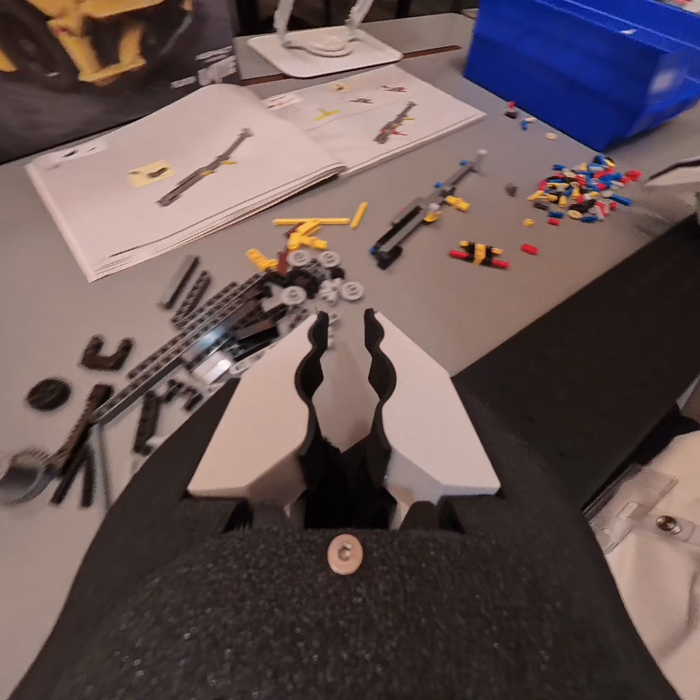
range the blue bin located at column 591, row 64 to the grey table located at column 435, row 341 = 43.4 cm
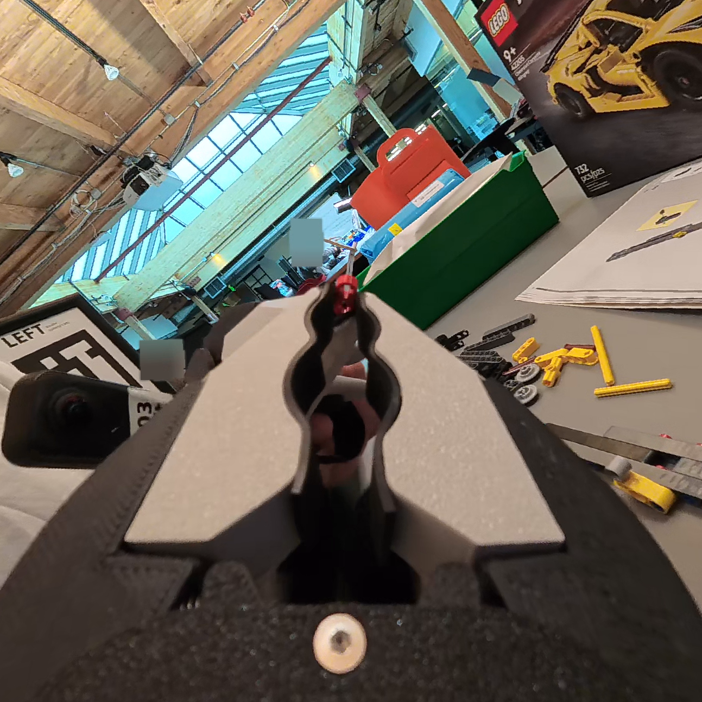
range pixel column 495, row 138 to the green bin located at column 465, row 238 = 127.8 cm
